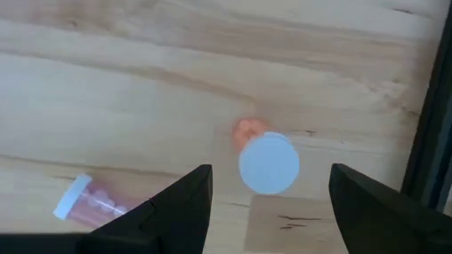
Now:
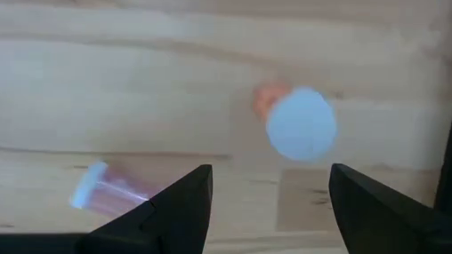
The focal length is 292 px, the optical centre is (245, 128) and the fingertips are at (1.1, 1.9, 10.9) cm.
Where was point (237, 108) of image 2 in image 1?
[216, 137]
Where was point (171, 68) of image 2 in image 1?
[160, 96]
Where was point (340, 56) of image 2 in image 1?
[314, 99]
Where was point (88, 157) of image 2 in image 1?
[73, 169]
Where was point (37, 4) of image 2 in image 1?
[44, 27]
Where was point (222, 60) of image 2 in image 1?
[207, 93]
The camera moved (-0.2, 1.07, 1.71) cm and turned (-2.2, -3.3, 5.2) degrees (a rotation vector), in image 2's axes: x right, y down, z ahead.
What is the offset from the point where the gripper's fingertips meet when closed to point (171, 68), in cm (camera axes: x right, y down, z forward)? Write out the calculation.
Same point in image 1: (160, 96)
Lens distortion: small
Corrected for the turn = (160, 96) rotated by (2.2, 3.3, -5.2) degrees = (175, 92)
Disparity in y = 92 − 68 = 24 px
Pixels from centre = 92 − 128 = -36 px
Depth = (focal length × move down − pixels from centre × move ahead) ÷ disparity = (292 × 1.07 − (-36) × 1.71) ÷ 24 = (312.44 − (-61.56)) ÷ 24 = 374 ÷ 24 = 15.6 cm
Right of the camera = (x − centre x) × depth ÷ focal length = (171 − 245) × 15.6 ÷ 292 = -4.0 cm
Down from the camera = (y − centre y) × depth ÷ focal length = (68 − 128) × 15.6 ÷ 292 = -3.2 cm
Offset = (right, down, depth) − fingertips = (-4.0, -3.2, 15.6) − (1.1, 1.9, 10.9) = (-5.1, -5.1, 4.7) cm
Is that point where the fingertips would close? no
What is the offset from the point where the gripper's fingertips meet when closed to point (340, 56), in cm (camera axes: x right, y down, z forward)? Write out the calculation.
Same point in image 1: (314, 99)
Lens distortion: small
Corrected for the turn = (314, 99) rotated by (2.2, 3.3, -5.2) degrees = (329, 80)
Disparity in y = 80 − 56 = 24 px
Pixels from centre = 80 − 128 = -48 px
Depth = (focal length × move down − pixels from centre × move ahead) ÷ disparity = (292 × 1.07 − (-48) × 1.71) ÷ 24 = (312.44 − (-82.08)) ÷ 24 = 394.52 ÷ 24 = 16.4 cm
Right of the camera = (x − centre x) × depth ÷ focal length = (340 − 245) × 16.4 ÷ 292 = 5.3 cm
Down from the camera = (y − centre y) × depth ÷ focal length = (56 − 128) × 16.4 ÷ 292 = -4.0 cm
Offset = (right, down, depth) − fingertips = (5.3, -4.0, 16.4) − (1.1, 1.9, 10.9) = (4.2, -5.9, 5.5) cm
Is that point where the fingertips would close? no
